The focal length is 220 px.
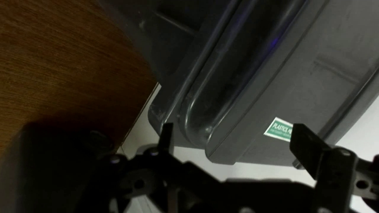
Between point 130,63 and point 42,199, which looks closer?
point 42,199

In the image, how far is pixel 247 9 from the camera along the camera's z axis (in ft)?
0.74

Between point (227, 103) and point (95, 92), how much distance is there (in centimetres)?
93.7

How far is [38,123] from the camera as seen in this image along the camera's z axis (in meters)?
0.98

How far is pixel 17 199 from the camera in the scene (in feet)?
1.85

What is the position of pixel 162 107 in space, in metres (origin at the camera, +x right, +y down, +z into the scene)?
(-0.036, 0.000, 0.269)

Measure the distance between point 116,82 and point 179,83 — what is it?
0.90m

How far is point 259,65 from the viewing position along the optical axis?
0.24m

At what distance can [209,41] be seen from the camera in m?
0.24

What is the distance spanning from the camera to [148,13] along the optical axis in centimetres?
39.7

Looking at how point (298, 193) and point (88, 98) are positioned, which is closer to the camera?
point (298, 193)

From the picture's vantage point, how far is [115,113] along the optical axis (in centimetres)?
117.1

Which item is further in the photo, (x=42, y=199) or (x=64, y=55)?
(x=64, y=55)

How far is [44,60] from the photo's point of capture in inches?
34.49

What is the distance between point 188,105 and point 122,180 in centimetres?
16.4

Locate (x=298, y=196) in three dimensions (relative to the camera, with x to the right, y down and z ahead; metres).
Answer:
(0.043, 0.036, 0.087)

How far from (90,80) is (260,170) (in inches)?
32.48
